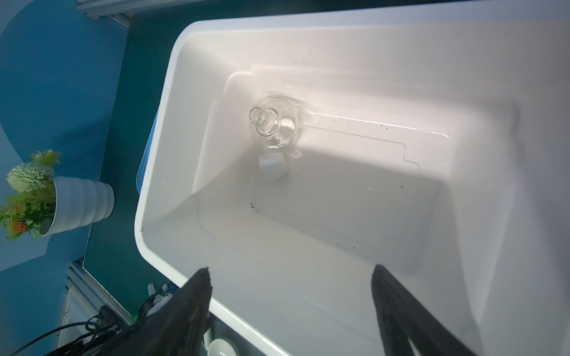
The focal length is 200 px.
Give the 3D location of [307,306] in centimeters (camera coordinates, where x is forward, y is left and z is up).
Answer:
(18.6, -1.9, -12.5)

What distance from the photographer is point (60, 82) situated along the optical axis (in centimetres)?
51.4

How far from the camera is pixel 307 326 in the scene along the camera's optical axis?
166 mm

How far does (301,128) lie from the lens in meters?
0.330

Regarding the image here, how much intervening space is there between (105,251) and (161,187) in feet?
1.744

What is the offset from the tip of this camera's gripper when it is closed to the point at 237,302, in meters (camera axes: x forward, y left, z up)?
(0.079, 0.042, -0.063)

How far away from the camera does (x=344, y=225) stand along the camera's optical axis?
0.950 feet

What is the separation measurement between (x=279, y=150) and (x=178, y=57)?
165 millimetres

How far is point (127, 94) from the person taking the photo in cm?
57.2

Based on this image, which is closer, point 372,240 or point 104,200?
point 372,240

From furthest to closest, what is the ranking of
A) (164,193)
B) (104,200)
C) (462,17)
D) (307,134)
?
1. (104,200)
2. (307,134)
3. (164,193)
4. (462,17)

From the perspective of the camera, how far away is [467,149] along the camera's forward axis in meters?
0.235

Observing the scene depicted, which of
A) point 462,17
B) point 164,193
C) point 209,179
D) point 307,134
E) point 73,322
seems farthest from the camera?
point 73,322

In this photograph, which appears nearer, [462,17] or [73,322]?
[462,17]

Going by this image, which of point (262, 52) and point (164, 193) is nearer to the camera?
point (262, 52)

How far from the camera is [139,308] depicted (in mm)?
473

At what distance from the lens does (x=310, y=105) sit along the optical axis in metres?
0.306

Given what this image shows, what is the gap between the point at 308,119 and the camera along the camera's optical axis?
32.5 cm

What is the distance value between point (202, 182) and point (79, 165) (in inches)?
22.60

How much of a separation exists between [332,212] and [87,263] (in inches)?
29.46

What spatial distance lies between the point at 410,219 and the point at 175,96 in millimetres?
313

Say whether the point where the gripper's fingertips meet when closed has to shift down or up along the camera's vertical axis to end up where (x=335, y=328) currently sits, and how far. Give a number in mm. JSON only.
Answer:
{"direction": "down", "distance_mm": 81}

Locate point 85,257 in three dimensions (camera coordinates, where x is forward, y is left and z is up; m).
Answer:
(0.595, 0.601, -0.262)

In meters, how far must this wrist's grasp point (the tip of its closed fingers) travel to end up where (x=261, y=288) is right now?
0.122

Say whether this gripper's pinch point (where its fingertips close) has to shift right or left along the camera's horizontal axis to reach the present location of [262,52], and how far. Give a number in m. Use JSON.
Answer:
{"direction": "left", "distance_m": 0.023}

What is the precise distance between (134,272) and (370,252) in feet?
1.819

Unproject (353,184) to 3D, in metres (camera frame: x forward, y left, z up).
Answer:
(0.289, -0.096, -0.028)
